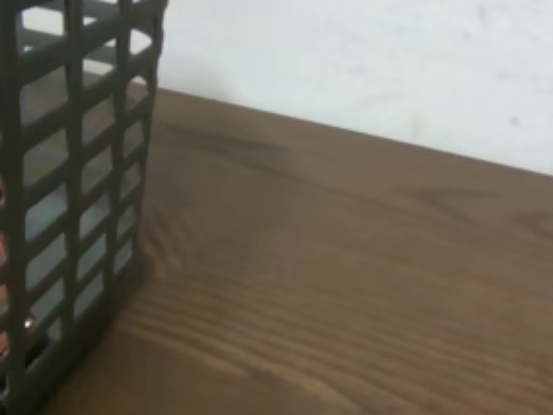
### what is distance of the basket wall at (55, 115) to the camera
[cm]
Maybe 22.3 centimetres.

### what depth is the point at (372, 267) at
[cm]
Estimated at 42.6 centimetres.

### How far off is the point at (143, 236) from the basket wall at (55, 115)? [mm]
Straight line: 217 millimetres.

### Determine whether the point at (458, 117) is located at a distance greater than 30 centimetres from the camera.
Yes.

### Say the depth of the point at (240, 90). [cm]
The camera is 65.2 centimetres from the point at (240, 90).

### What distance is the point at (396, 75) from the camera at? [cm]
Looks like 59.1 centimetres.

